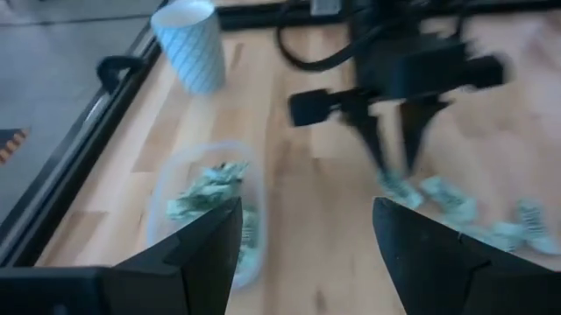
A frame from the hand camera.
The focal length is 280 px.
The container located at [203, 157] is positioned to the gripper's left.
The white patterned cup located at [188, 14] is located 0.38 metres from the end effector's fingertips.
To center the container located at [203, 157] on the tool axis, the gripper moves 0.11 metres to the left and 0.06 metres down.
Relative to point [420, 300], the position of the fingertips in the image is higher.
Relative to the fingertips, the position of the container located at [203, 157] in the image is higher.
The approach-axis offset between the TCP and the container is 0.23 metres.
